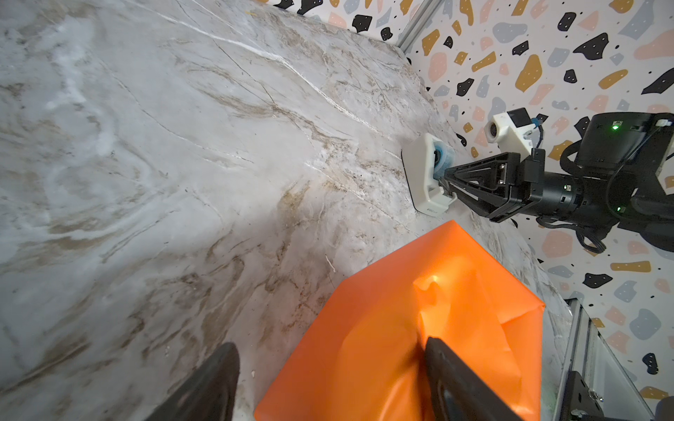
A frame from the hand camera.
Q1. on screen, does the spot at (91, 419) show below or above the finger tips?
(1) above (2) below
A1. (2) below

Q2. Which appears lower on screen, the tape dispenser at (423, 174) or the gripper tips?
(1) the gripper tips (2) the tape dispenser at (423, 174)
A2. (1) the gripper tips

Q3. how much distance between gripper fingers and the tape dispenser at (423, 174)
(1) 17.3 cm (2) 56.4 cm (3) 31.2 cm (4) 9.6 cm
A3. (3) 31.2 cm

